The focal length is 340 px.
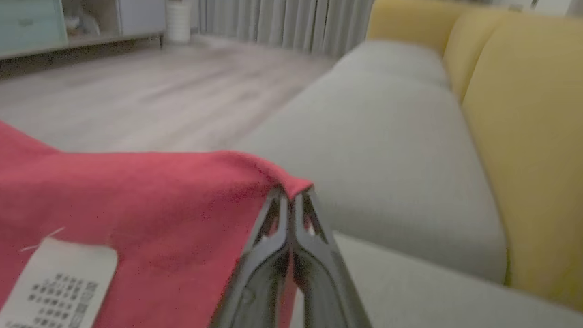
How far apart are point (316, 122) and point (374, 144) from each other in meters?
0.157

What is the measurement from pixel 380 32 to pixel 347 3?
0.982 metres

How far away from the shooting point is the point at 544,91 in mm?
652

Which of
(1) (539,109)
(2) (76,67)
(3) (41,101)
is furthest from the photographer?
(2) (76,67)

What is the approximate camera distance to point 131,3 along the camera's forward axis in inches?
99.62

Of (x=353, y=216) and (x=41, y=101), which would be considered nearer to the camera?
(x=353, y=216)

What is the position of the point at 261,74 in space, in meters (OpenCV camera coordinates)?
(-0.233, -0.692, 2.613)

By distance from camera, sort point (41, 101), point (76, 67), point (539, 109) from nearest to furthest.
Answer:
point (539, 109) < point (41, 101) < point (76, 67)

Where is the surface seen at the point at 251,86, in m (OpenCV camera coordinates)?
(-0.276, -0.532, 2.309)

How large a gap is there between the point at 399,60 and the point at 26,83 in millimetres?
2089

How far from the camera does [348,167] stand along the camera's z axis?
649mm

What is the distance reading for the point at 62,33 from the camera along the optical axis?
6.844ft

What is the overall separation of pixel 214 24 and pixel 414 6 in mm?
2327

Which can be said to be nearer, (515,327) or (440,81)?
(515,327)

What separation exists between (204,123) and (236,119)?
17.4 centimetres

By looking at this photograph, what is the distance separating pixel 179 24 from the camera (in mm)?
3187

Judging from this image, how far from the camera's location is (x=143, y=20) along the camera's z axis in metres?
2.677

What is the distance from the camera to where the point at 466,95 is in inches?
52.80

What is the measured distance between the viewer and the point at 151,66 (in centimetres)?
246.6

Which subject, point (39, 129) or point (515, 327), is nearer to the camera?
point (515, 327)

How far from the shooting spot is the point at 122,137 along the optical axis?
142.8cm

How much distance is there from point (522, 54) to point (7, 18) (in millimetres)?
2378

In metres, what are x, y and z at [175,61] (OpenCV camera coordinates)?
(-0.917, -0.809, 2.656)
